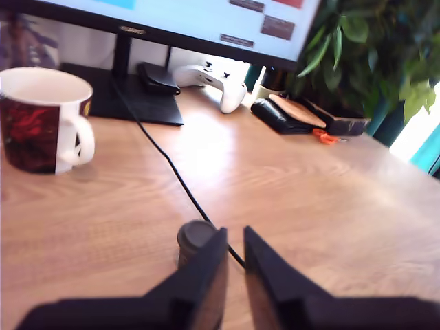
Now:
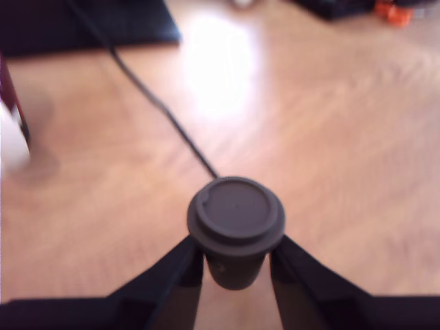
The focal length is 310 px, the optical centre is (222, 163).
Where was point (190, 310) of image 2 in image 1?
on the gripper
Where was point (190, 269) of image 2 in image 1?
on the gripper
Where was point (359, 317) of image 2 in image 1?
on the gripper
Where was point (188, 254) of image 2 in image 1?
on the gripper
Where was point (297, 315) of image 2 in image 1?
on the gripper
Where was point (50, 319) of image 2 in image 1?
on the gripper
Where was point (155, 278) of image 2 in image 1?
on the gripper
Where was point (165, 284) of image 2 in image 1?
on the gripper
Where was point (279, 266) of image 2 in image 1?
on the gripper
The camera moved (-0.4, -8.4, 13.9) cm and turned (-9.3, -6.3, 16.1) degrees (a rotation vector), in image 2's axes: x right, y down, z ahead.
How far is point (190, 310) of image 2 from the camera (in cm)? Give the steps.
Same point in image 1: it moves with the camera, so can't triangulate
Depth by eye ≈ 10.6 cm
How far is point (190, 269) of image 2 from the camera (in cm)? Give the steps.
Same point in image 1: it moves with the camera, so can't triangulate
Depth by eye ≈ 10.3 cm
